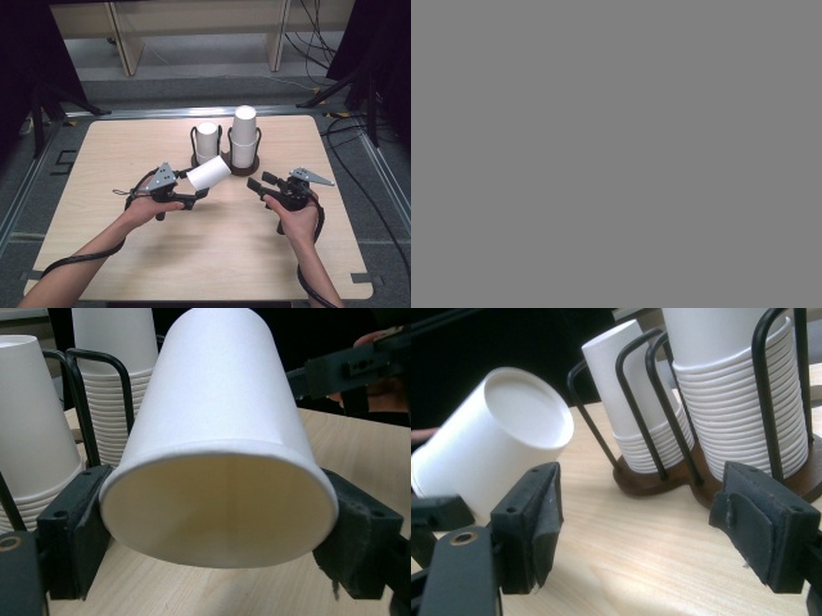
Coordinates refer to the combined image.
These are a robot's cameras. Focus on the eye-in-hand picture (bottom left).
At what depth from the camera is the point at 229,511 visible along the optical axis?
0.218 feet

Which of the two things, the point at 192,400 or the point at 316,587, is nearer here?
the point at 192,400

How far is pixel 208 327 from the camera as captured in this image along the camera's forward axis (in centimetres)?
8.8

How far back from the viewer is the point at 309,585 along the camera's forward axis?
7.54 inches

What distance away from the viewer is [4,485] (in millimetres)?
142

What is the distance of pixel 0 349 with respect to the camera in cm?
13.4

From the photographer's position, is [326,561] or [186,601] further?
[186,601]

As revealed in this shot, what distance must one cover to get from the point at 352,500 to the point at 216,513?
0.032 meters

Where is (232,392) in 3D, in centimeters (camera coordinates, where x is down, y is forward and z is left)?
(-1.6, 6.5, -0.6)

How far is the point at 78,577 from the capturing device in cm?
6.6

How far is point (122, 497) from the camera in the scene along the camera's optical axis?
0.065 meters

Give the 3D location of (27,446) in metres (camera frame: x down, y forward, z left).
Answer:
(-0.010, 0.157, 0.107)

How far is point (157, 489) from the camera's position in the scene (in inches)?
2.44

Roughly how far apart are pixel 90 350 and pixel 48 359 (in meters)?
1.606

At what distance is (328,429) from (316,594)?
26.6 centimetres

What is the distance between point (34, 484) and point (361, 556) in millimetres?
176

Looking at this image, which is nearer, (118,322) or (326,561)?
(326,561)
